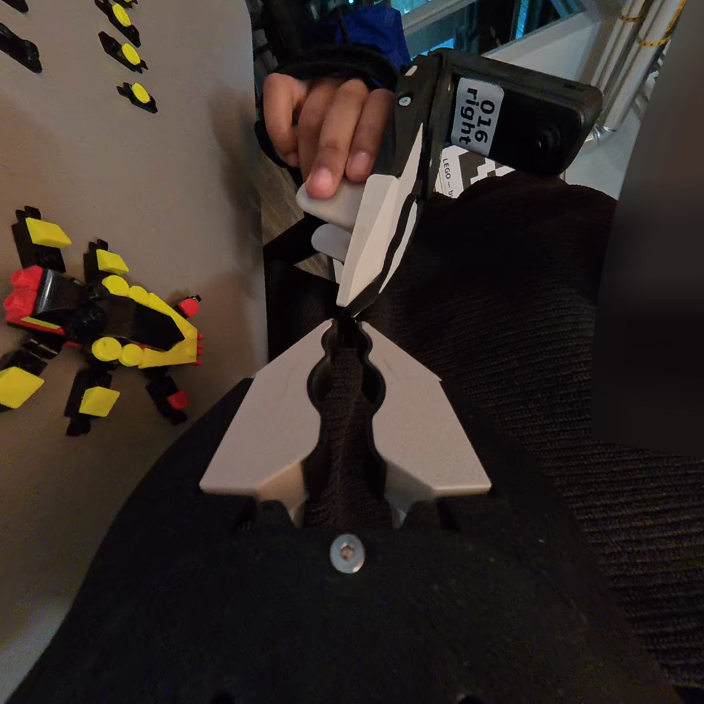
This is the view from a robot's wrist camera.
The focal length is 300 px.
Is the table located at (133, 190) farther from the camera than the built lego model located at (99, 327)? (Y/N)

Y

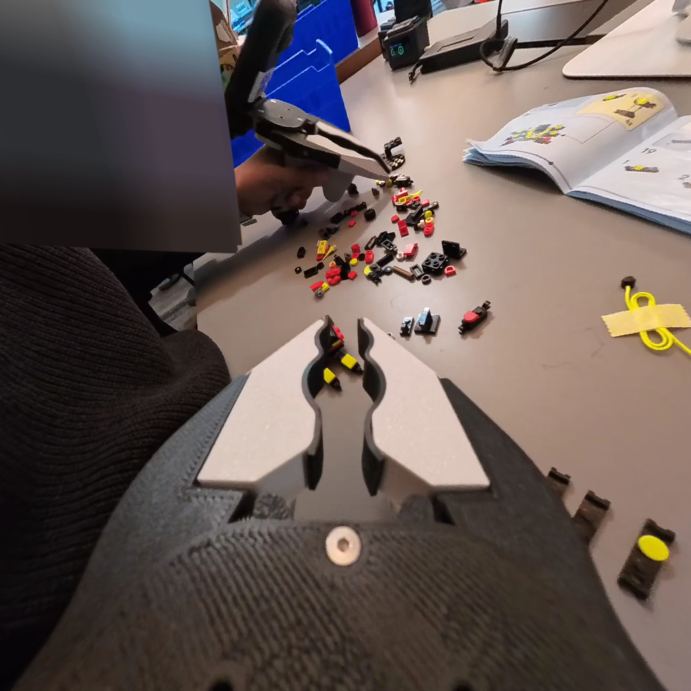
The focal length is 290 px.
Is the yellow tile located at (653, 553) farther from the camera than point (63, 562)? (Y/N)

N

